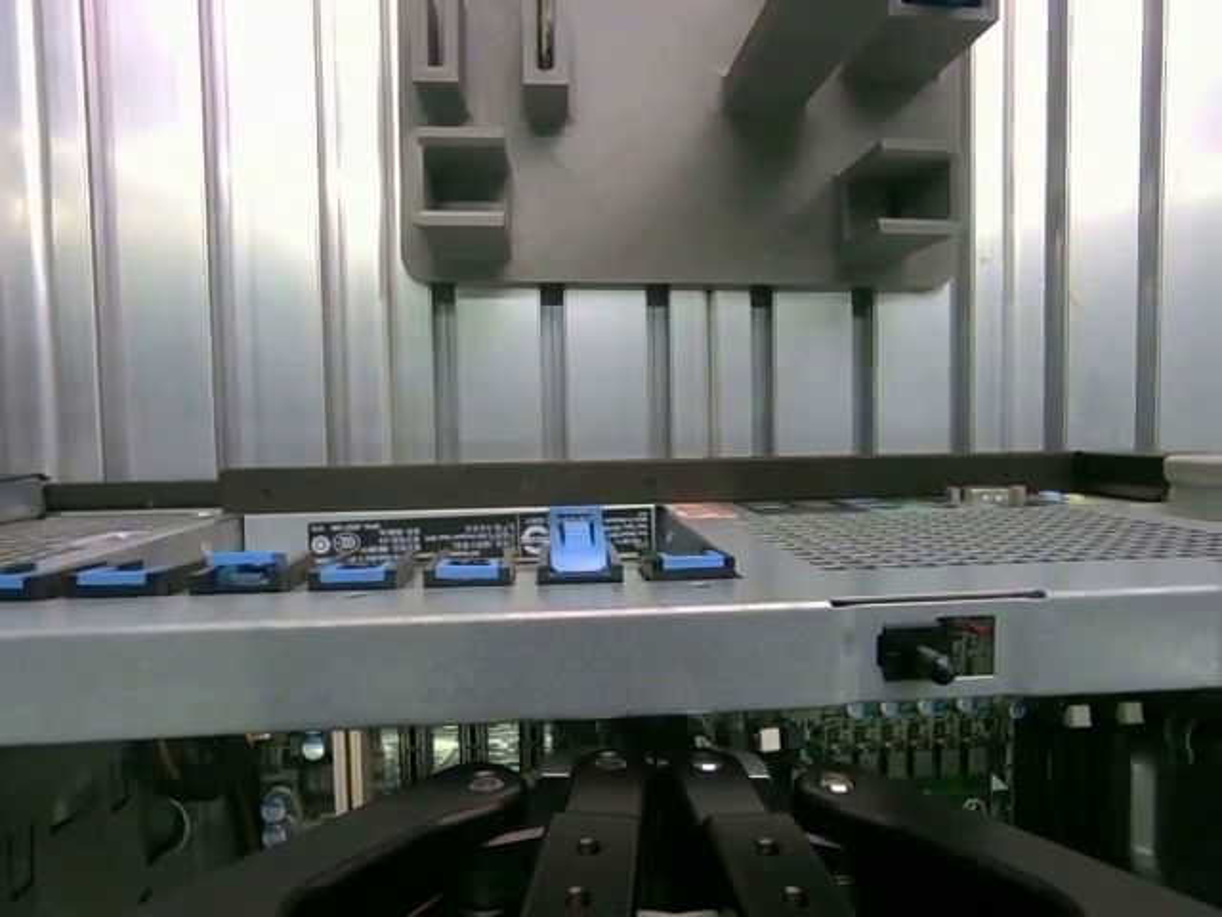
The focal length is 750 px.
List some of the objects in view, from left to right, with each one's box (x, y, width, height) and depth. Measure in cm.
1. silver metal server chassis: [0, 522, 1222, 223]; 11.7 cm
2. blue plastic latch: [74, 564, 79, 24]; 12.9 cm
3. blue plastic latch: [208, 550, 78, 36]; 13.3 cm
4. green circuit board: [254, 732, 82, 114]; 25.8 cm
5. blue plastic latch: [319, 564, 74, 22]; 13.2 cm
6. gray plastic tool holder: [401, 0, 598, 290]; 28.0 cm
7. blue plastic latch: [433, 558, 69, 23]; 13.5 cm
8. blue plastic latch: [548, 506, 61, 67]; 15.0 cm
9. blue plastic latch: [657, 550, 70, 21]; 13.8 cm
10. green circuit board: [781, 699, 241, 122]; 27.8 cm

